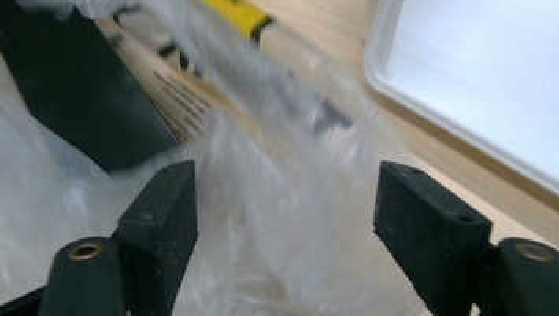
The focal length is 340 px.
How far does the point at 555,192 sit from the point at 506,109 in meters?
0.061

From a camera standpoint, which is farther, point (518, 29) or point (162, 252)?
point (518, 29)

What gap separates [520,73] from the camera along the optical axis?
0.739 ft

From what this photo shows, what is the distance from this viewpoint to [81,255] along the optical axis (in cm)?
6.2

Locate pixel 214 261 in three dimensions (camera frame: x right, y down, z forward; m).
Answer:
(-0.032, 0.051, 0.165)

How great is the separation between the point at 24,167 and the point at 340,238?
179 mm

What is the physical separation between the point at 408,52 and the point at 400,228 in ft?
0.584

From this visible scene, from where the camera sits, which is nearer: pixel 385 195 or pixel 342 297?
pixel 385 195

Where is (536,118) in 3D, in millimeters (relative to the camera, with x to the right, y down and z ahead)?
(149, -23, 209)

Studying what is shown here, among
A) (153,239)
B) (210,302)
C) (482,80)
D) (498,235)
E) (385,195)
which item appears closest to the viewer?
(153,239)

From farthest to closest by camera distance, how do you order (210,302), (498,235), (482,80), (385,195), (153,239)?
(482,80) > (498,235) > (210,302) > (385,195) > (153,239)

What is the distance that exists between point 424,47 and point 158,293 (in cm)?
22.9

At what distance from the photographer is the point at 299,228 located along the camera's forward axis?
0.173 metres

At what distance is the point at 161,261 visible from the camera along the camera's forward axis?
0.067m

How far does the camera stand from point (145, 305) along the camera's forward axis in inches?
2.69

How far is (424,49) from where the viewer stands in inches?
9.23

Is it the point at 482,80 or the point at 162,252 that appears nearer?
the point at 162,252

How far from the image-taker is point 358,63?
230 mm

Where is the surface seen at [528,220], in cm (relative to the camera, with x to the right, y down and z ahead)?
(12.7, 3.2, 18.1)

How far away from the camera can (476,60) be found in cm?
23.0

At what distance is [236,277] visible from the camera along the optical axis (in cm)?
16.3

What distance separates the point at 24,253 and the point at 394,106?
0.222 meters

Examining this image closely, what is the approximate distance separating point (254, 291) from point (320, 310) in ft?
0.104
